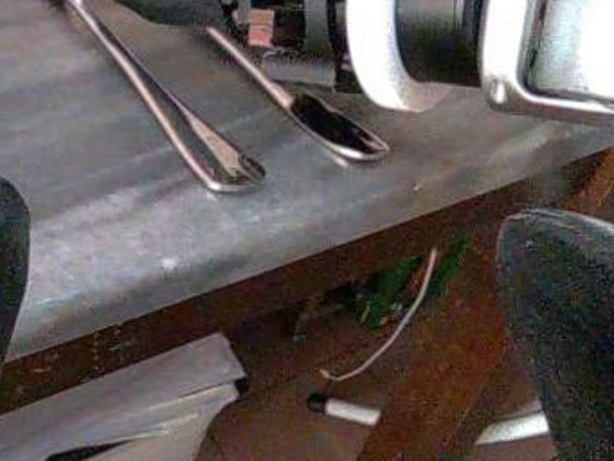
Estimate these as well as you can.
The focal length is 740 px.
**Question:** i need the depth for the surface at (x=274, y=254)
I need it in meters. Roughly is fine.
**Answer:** Approximately 0.19 meters

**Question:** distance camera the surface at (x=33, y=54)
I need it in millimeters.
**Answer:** Approximately 221 millimeters

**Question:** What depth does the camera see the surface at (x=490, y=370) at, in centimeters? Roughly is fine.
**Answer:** Approximately 53 centimeters

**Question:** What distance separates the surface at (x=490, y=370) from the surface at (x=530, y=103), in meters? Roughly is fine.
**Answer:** Approximately 0.39 meters

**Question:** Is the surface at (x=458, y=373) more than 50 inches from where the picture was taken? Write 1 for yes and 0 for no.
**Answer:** 0

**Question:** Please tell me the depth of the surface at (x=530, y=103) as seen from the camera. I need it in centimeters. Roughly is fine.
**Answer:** Approximately 17 centimeters

